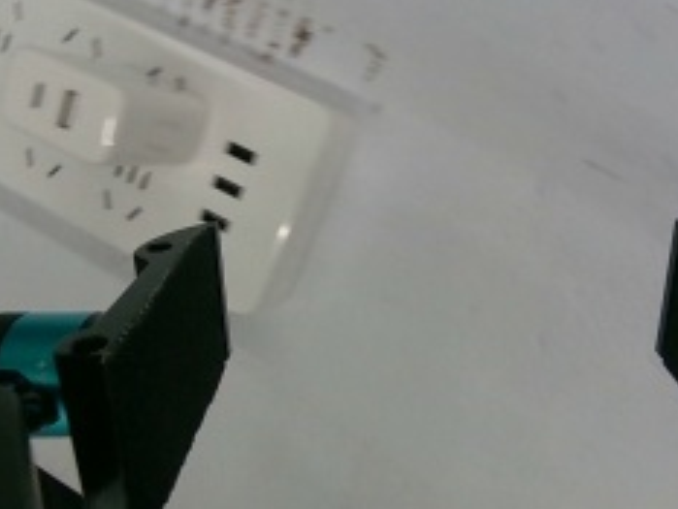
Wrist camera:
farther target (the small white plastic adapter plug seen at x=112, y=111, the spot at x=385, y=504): The spot at x=385, y=504.
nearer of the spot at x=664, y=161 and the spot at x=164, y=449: The spot at x=164, y=449.
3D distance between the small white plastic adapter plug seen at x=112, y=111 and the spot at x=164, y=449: 167 mm.
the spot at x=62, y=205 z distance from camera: 267 mm.
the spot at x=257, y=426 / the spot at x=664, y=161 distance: 196 mm.
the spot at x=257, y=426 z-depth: 281 mm.
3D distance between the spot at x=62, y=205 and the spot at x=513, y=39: 192 mm.
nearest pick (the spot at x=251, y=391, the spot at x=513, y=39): The spot at x=513, y=39.
